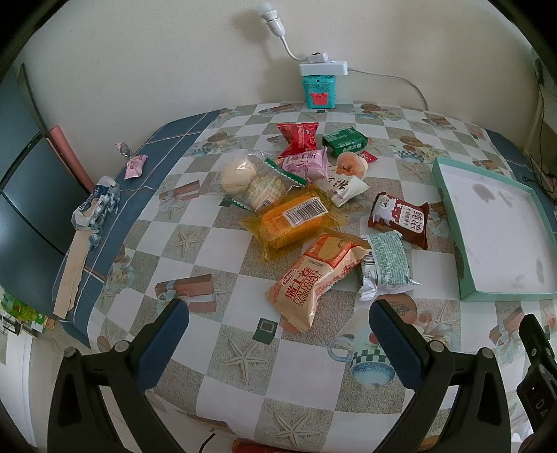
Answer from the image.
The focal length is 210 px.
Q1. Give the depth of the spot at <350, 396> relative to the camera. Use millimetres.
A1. 150 mm

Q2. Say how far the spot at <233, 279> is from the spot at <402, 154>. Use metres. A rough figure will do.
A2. 0.35 m

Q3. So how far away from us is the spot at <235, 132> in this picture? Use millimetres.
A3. 454 mm

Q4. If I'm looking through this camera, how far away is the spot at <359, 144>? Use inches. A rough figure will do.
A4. 13 in

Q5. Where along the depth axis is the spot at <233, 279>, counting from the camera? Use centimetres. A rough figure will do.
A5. 24 cm

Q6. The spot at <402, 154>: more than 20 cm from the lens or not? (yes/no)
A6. yes

